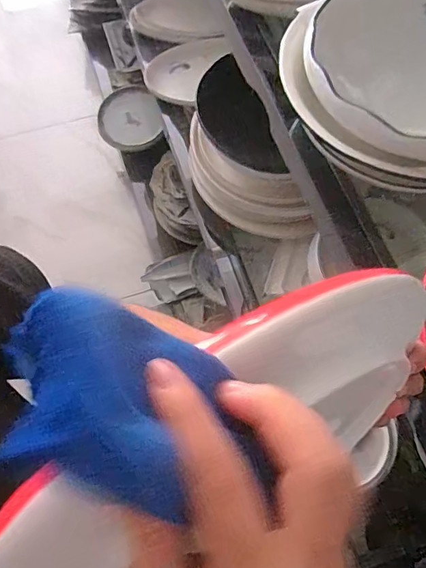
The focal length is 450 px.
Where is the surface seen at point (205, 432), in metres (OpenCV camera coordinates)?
(-0.003, 0.048, 0.144)

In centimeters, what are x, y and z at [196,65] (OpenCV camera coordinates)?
(-4.0, -54.4, 115.9)

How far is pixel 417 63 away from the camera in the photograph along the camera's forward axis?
60.8cm

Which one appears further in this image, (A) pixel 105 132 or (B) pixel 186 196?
(A) pixel 105 132

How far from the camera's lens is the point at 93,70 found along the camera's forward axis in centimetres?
237.8

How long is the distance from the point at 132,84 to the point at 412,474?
5.248 ft

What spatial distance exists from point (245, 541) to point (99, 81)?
2468 mm

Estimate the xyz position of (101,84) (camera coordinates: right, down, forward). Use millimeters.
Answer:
(-546, -972, 2269)

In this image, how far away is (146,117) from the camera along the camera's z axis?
64.71 inches

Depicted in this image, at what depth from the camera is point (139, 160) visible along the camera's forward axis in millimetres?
1775

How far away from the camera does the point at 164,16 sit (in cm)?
124.0

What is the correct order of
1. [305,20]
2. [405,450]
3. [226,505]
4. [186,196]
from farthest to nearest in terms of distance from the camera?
[186,196] → [405,450] → [305,20] → [226,505]

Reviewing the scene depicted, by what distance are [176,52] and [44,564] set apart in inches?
47.77

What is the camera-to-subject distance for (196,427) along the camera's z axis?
145 millimetres

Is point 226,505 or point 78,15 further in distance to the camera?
point 78,15

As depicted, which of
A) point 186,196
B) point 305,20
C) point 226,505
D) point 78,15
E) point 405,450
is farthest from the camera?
point 78,15

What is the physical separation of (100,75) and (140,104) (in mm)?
810

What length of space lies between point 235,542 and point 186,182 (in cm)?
133.1

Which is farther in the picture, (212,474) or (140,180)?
(140,180)

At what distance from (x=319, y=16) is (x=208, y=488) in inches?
22.78

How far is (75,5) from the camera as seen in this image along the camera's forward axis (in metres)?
1.95

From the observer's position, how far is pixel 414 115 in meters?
0.53

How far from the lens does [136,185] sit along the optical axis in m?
1.82
